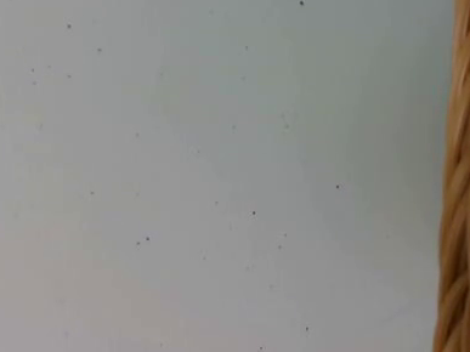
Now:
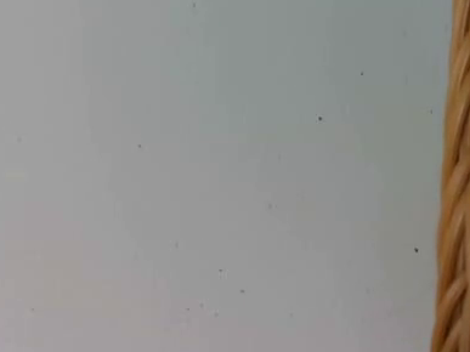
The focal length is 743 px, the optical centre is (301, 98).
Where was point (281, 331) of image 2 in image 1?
[150, 96]
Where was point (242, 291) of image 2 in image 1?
[100, 53]
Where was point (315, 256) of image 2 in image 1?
[184, 12]
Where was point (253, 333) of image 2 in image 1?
[117, 98]
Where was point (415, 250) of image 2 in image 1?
[301, 2]
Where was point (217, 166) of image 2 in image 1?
out of view
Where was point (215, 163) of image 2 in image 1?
out of view
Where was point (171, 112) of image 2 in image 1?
out of view
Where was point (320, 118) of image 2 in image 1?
out of view
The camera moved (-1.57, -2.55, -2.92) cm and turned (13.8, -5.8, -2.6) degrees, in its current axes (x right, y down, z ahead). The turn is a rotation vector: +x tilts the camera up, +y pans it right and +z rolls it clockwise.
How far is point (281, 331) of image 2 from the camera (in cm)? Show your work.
Match in image 1: (150, 96)
Lens distortion: small
With the camera's turn undone = (150, 96) rotated by (-13.8, 5.8, 2.6) degrees = (220, 272)
Disparity in x = 220 - 281 = -61 px
Pixels from centre = 220 - 301 = -81 px
Depth = (focal length * move right - pixels from centre * move ahead) / disparity = (743 * (-1.57) - (-81) * (-2.92)) / (-61) = (-1166.51 - 236.52) / (-61) = -1403.03 / (-61) = 23.0 cm
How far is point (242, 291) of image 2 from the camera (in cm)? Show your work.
Match in image 1: (100, 53)
Lens distortion: small
With the camera's turn undone = (100, 53) rotated by (-13.8, 5.8, 2.6) degrees = (175, 225)
Disparity in x = 175 - 242 = -67 px
Pixels from centre = 175 - 301 = -126 px
Depth = (focal length * move right - pixels from centre * move ahead) / disparity = (743 * (-1.57) - (-126) * (-2.92)) / (-67) = (-1166.51 - 367.92) / (-67) = -1534.43 / (-67) = 22.9 cm
